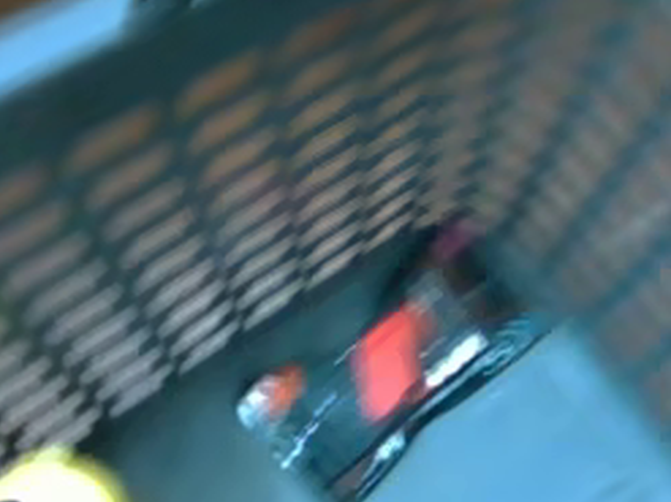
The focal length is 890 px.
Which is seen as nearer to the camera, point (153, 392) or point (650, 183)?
point (650, 183)

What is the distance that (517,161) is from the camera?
403mm

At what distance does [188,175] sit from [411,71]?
94mm

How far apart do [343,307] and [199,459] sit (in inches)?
4.00

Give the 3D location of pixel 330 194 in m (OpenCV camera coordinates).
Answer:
(-0.001, -0.024, 0.382)

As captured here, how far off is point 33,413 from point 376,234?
0.171 metres

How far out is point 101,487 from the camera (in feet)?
1.139

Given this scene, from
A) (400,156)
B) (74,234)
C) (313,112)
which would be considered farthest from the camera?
(400,156)

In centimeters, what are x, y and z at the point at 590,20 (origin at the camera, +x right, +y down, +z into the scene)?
(9.3, -8.4, 31.0)

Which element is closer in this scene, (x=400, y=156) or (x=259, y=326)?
(x=400, y=156)

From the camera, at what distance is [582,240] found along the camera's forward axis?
1.321 ft

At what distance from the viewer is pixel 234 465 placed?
0.438m

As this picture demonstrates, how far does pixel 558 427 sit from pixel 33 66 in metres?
0.310

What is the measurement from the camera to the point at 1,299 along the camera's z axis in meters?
0.307

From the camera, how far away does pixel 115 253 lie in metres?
0.325

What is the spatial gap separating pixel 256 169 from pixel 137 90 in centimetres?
7.7

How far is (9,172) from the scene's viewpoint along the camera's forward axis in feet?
0.852

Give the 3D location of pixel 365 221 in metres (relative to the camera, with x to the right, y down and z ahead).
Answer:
(0.016, -0.014, 0.425)

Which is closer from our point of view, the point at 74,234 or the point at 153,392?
the point at 74,234

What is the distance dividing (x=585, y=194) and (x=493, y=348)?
10.8 cm

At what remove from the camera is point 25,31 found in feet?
0.791

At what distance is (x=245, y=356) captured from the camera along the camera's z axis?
1.489 feet

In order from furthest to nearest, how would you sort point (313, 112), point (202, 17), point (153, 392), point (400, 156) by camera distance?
point (153, 392) → point (400, 156) → point (313, 112) → point (202, 17)
